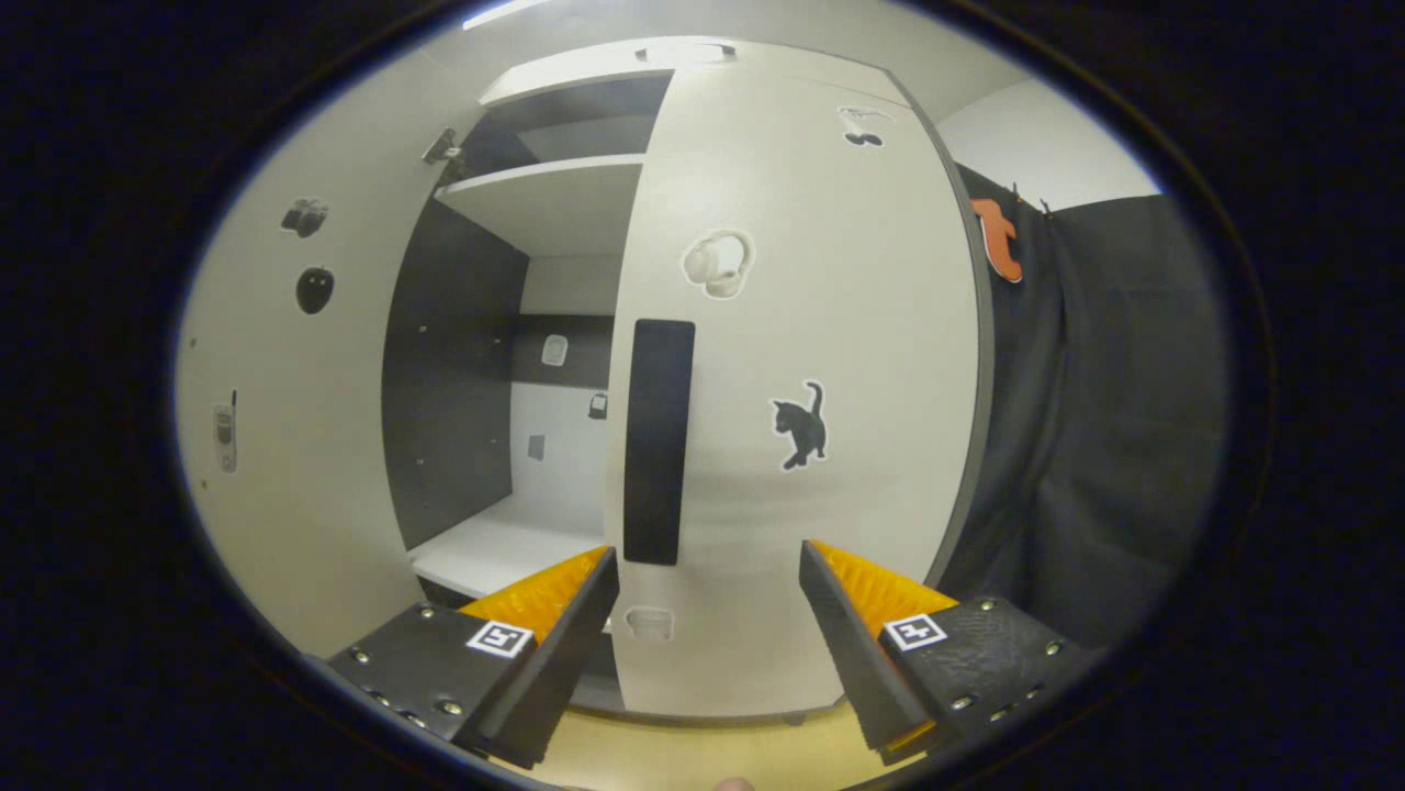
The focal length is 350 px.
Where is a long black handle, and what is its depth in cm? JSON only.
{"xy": [656, 439], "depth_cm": 16.1}
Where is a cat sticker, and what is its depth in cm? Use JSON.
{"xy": [801, 424], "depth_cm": 19.7}
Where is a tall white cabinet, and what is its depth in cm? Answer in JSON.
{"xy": [527, 220], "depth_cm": 34.3}
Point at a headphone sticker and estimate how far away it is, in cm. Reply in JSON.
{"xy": [716, 262], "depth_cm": 19.1}
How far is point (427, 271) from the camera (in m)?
0.263
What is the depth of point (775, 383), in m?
0.196
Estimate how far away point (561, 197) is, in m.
0.293
